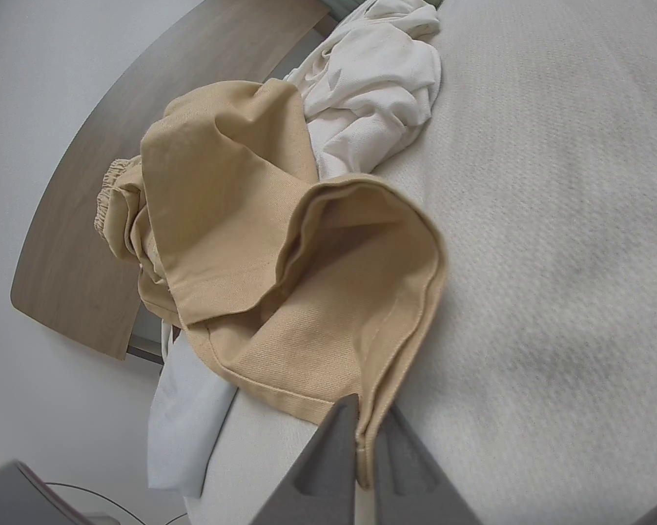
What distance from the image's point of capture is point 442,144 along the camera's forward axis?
3.94 inches

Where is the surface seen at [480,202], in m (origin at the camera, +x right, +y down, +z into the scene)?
(0.050, -0.021, 0.074)

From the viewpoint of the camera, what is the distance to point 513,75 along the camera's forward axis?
0.077 metres

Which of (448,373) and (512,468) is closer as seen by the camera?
(512,468)

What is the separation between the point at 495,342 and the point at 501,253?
2.6cm

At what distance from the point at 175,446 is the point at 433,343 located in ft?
0.724

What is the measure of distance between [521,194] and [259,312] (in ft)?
0.384

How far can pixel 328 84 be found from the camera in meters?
0.149

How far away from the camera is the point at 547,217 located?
54 mm

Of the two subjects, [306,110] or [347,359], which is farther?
[306,110]

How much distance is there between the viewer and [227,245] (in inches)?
5.12

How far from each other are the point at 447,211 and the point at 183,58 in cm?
95.4

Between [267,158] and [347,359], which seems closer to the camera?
[347,359]

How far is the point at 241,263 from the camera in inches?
4.95

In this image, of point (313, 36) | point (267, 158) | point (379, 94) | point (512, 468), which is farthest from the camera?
point (313, 36)

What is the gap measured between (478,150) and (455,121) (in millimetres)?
27

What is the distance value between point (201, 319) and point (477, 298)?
4.96 inches

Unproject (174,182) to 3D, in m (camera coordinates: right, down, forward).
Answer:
(-0.077, -0.039, 0.113)

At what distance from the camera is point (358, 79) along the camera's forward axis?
0.123 m

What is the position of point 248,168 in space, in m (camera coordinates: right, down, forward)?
(-0.042, -0.048, 0.125)

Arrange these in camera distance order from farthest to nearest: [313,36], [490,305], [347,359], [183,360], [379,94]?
1. [313,36]
2. [183,360]
3. [379,94]
4. [347,359]
5. [490,305]

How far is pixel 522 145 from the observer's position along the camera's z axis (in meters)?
0.067

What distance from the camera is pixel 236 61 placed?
2.263ft
